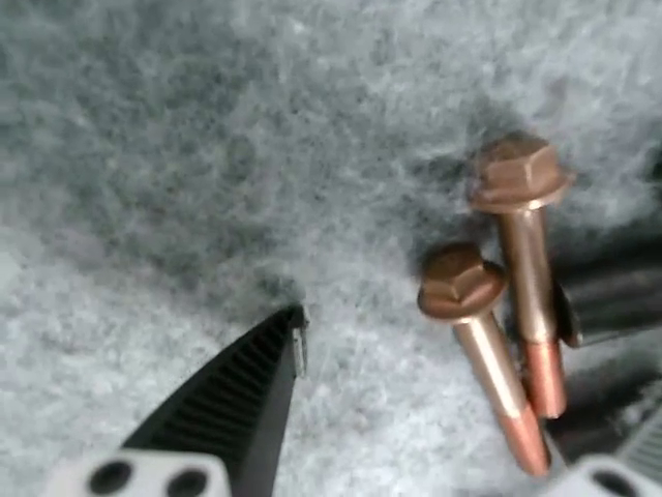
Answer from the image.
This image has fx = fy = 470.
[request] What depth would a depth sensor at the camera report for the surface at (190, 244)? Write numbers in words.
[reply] five inches
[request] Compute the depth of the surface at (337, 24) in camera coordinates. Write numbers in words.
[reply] four inches
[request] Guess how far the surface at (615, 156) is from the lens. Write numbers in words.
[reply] four inches
